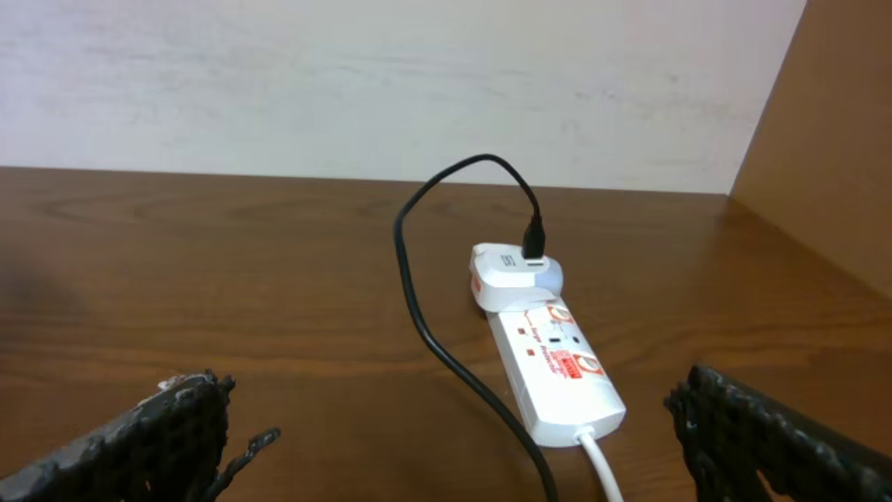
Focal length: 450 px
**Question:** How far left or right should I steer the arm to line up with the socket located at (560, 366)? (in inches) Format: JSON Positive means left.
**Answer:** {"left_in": -3.2}

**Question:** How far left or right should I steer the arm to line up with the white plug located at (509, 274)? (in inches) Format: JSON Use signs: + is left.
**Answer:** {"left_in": -2.0}

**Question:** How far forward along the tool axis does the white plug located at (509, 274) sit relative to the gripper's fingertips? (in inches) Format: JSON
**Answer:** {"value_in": 9.4}

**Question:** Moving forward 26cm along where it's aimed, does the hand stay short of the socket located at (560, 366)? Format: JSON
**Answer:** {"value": false}

